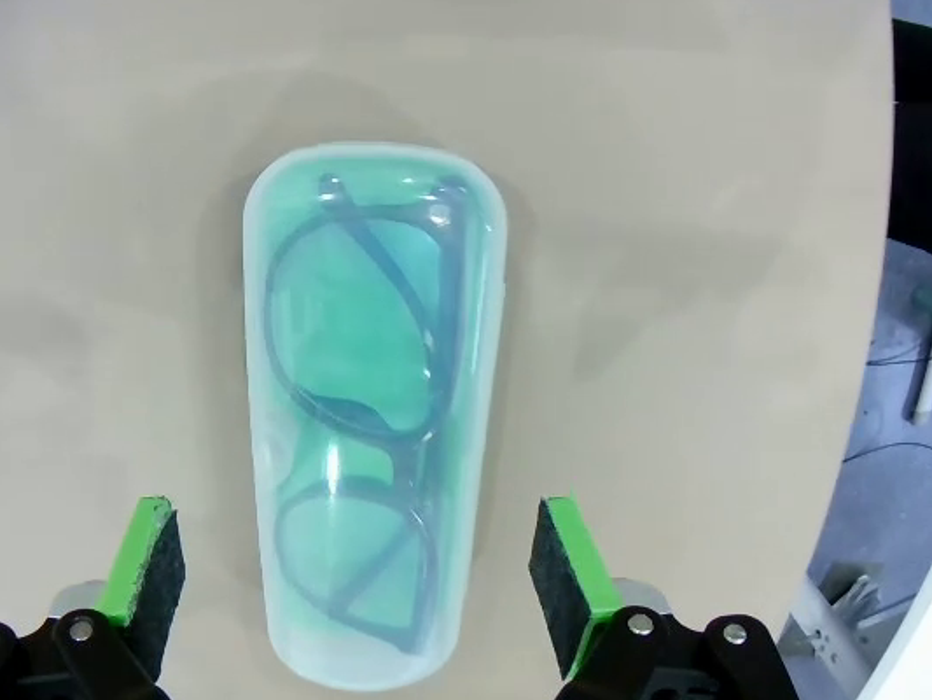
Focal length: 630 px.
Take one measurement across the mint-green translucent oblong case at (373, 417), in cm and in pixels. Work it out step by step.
Physical span ≈ 6.2 cm
Endpoints: (250, 417), (486, 417)
Apparent span = 486 - 250 = 236 px
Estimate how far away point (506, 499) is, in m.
0.20
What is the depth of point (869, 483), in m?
1.38
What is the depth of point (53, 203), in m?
0.15
